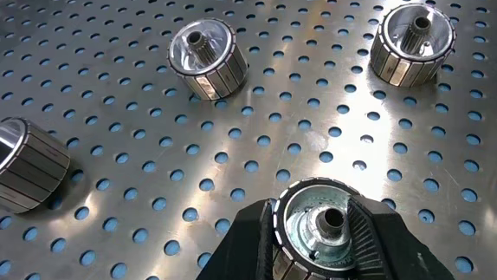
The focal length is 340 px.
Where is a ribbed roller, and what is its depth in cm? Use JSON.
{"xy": [33, 158], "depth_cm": 13.6}
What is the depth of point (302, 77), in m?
0.178
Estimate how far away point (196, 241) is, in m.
0.132
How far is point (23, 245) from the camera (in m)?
0.136
